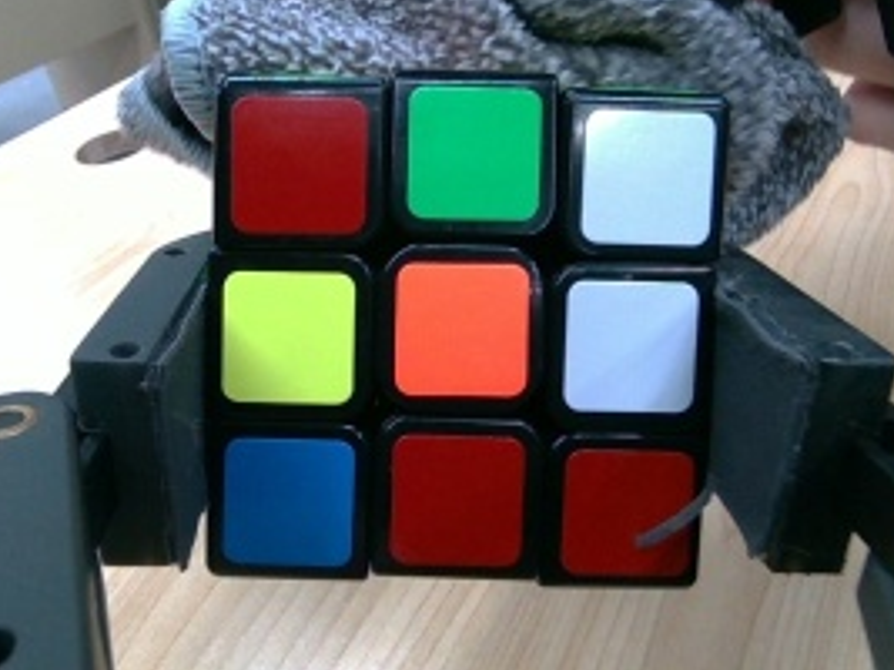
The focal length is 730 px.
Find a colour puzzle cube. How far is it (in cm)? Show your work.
Location: (460, 293)
Endpoints: (210, 320), (712, 332)
Apparent size = √((712 − 210)² + (332 − 320)²) = 502 px
Physical size ≈ 5.9 cm
Depth = focal length × physical size ÷ apparent size = 730 × 5.9 ÷ 502 = 8.6 cm
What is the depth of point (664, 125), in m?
0.09
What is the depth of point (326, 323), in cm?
8.7
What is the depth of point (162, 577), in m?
0.21
